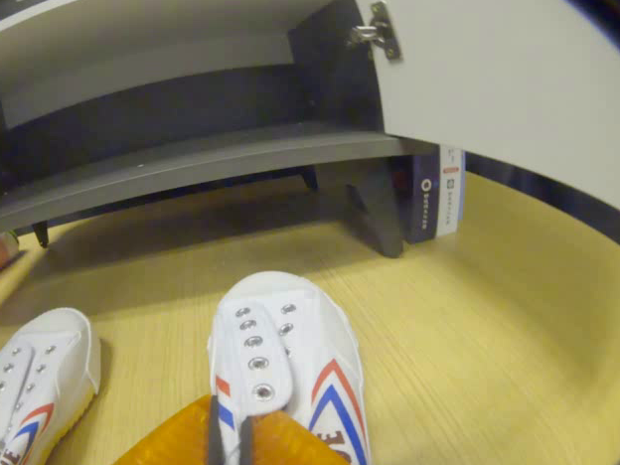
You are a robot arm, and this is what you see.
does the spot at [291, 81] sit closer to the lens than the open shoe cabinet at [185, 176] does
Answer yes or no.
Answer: No.
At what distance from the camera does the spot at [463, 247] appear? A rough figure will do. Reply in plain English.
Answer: Approximately 13 inches.
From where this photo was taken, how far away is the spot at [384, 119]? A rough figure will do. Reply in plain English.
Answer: Estimated at 11 inches.
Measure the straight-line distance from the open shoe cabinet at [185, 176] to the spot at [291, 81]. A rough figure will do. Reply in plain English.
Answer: Roughly 14 inches in a straight line.
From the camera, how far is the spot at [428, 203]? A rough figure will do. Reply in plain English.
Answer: Looks like 13 inches.
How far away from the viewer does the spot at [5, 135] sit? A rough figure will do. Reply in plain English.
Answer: Around 12 inches.
